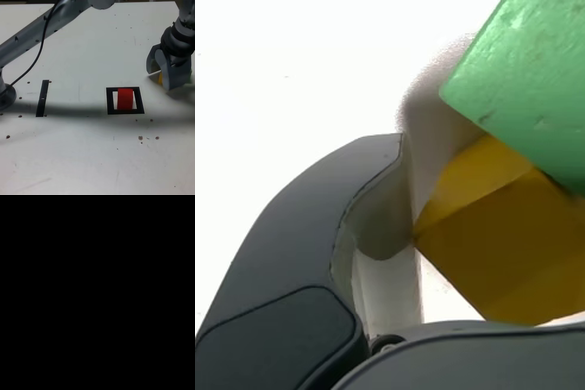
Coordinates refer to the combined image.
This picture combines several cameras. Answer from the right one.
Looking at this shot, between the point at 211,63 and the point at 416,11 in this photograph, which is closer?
the point at 416,11

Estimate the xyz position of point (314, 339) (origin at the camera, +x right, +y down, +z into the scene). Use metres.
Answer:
(-0.011, 0.021, 0.068)

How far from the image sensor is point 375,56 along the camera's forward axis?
0.449 feet

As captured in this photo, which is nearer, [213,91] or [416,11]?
[416,11]

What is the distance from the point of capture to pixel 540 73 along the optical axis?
8.2 centimetres

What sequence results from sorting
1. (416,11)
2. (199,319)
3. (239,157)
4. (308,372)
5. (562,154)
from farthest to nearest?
1. (199,319)
2. (239,157)
3. (416,11)
4. (562,154)
5. (308,372)

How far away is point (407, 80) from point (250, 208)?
0.099 metres

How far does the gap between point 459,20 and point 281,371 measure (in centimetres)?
9.7

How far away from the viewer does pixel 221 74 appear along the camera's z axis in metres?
0.163

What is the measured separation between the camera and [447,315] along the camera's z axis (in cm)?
19.5

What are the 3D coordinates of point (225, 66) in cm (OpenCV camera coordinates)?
(-5.7, -4.5, 16.0)

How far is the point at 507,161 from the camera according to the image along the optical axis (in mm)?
108

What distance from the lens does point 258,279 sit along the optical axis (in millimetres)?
79

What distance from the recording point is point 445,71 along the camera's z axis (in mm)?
131

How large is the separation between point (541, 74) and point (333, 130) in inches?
3.53

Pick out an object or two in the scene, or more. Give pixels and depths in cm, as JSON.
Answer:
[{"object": "small yellow block", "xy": [522, 241], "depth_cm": 10.5}]

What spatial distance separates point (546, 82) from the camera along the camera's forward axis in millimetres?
83

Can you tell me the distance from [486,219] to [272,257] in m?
0.048
